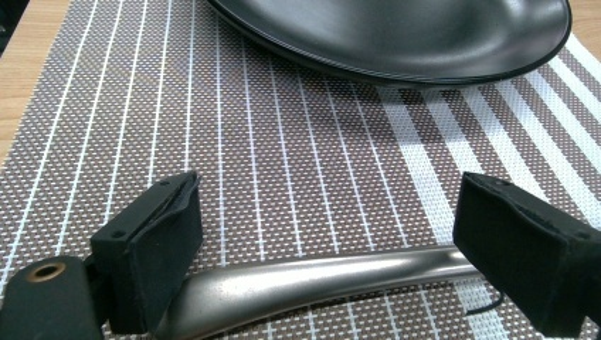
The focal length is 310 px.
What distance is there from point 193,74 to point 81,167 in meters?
0.063

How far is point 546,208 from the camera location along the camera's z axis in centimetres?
6.8

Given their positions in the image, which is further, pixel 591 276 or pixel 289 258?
pixel 289 258

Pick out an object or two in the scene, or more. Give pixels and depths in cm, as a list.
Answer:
- knife handle [312, 279]: 9.6 cm

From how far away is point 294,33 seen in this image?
0.155 meters

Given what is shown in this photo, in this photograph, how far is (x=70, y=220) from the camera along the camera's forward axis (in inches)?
4.05

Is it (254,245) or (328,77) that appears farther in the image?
(328,77)

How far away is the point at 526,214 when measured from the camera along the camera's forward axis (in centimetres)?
6.7

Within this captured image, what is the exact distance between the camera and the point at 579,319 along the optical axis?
61 mm

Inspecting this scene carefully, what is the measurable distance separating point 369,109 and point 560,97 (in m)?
0.111

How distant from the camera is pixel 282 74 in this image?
15.1cm

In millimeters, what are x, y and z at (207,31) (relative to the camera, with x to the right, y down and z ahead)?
(-49, -74, 163)

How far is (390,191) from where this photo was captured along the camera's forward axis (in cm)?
12.2

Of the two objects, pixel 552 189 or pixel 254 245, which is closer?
pixel 254 245

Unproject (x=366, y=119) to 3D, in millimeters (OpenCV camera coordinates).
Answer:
(30, -23, 141)

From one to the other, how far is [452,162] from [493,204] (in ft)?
0.205

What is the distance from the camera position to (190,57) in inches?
5.96
